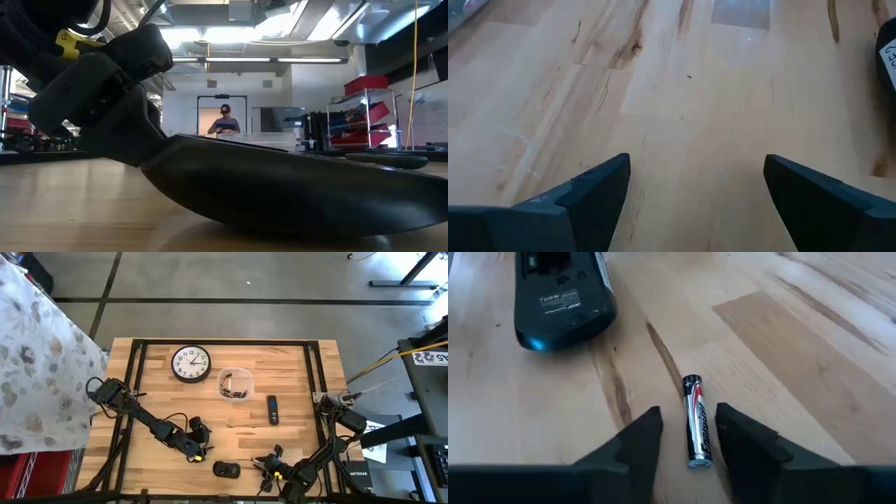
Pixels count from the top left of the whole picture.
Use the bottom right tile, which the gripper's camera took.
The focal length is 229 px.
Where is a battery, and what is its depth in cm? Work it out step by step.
Location: (697, 420)
Endpoints: (692, 374), (700, 464)
Size in pixels = √((700 - 692)² + (464 - 374)²) = 90 px
Physical size ≈ 4.2 cm
Distance from the camera = focal length × physical size / size in pixels = 229 × 4.2 / 90 = 10.7 cm
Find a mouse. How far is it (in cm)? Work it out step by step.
Location: (559, 294)
Endpoints: (515, 301), (615, 301)
Size in pixels = 615 - 515 = 100 px
Physical size ≈ 6.0 cm
Distance from the camera = focal length × physical size / size in pixels = 229 × 6.0 / 100 = 13.7 cm
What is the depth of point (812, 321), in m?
0.131
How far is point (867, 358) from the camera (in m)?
0.114
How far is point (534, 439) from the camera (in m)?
0.106
